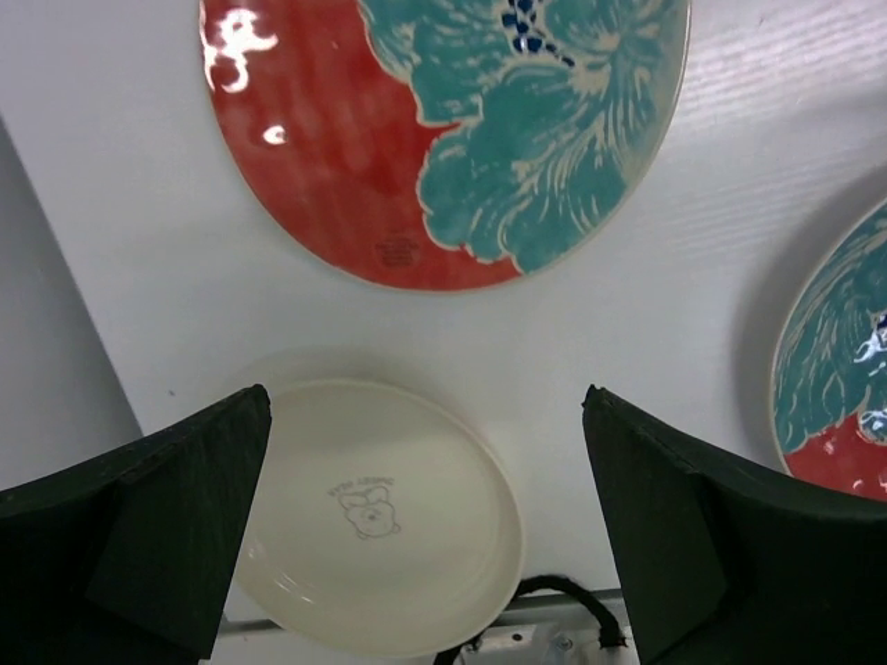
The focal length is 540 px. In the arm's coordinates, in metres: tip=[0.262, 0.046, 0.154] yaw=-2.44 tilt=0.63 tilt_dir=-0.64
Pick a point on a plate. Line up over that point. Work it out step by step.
Plate: pixel (438, 144)
Going straight down, the gripper lands at: (480, 295)
Error right in the image ≈ -0.021 m
Error up in the image ≈ 0.076 m
Image right, in the arm's axes = (cos(yaw), sin(yaw)) = (cos(-2.44), sin(-2.44)) = (-0.764, -0.645)
Image up, in the arm's axes = (-sin(yaw), cos(yaw)) = (0.645, -0.764)
Move = error right * image right + error up * image up = -0.021 * (-0.764, -0.645) + 0.076 * (0.645, -0.764) = (0.065, -0.045) m
Goal = tip + move = (0.262, 0.046) + (0.065, -0.045) = (0.327, 0.001) m
Length of the move = sqrt(0.065^2 + (-0.045)^2) = 0.079 m
Lined up already (within 0.02 m)? 0.079 >= 0.02, so no
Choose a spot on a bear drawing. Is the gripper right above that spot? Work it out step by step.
Bear drawing: pixel (367, 509)
Going straight down, the gripper lands at: (480, 295)
Error right in the image ≈ -0.072 m
Error up in the image ≈ -0.139 m
Image right, in the arm's axes = (cos(yaw), sin(yaw)) = (cos(-2.44), sin(-2.44)) = (-0.764, -0.645)
Image up, in the arm's axes = (-sin(yaw), cos(yaw)) = (0.645, -0.764)
Move = error right * image right + error up * image up = -0.072 * (-0.764, -0.645) + (-0.139) * (0.645, -0.764) = (-0.035, 0.153) m
Goal = tip + move = (0.262, 0.046) + (-0.035, 0.153) = (0.227, 0.199) m
Length of the move = sqrt((-0.035)^2 + 0.153^2) = 0.157 m
Lined up (within 0.02 m)? 0.157 >= 0.02, so no
